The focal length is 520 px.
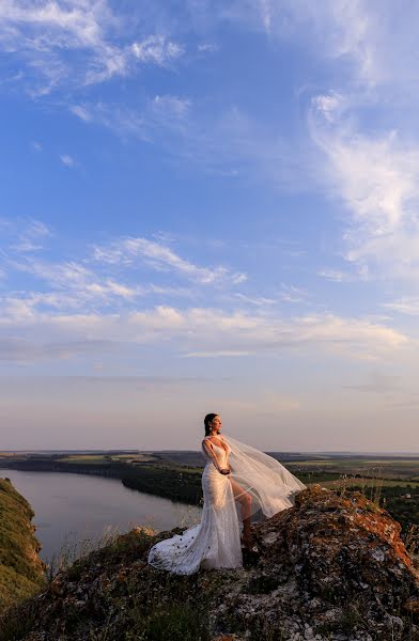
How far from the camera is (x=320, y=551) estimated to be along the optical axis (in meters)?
7.82

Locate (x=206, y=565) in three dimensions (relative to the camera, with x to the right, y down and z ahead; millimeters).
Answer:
(-45, 4112, 8688)

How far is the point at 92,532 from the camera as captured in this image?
48250 millimetres

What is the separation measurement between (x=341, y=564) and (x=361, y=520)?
103 cm

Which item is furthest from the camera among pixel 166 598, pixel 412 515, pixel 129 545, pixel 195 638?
pixel 412 515

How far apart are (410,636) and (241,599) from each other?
2372 millimetres

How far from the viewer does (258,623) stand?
7020 mm

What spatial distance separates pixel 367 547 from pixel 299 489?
2786 millimetres

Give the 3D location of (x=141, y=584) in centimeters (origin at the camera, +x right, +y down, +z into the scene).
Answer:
(-112, 436, 854)

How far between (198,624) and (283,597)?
1.30m

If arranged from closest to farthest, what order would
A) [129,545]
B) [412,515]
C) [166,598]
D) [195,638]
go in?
[195,638]
[166,598]
[129,545]
[412,515]

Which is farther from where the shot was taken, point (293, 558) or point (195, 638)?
point (293, 558)

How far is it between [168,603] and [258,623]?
1596mm

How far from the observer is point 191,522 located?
12039mm

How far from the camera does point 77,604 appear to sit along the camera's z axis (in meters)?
8.78

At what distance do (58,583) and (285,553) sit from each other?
4407 millimetres

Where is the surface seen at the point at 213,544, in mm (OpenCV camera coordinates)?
(63, 3770, 8727)

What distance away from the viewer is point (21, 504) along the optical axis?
186ft

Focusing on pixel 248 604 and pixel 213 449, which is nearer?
pixel 248 604

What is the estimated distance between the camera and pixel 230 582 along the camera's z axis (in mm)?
8203

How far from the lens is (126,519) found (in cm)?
6675

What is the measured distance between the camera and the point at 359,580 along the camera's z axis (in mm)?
7348
